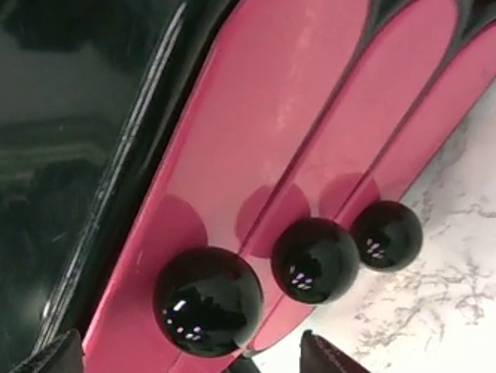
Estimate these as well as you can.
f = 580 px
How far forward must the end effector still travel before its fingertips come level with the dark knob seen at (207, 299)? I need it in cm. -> 0.9 centimeters ahead.
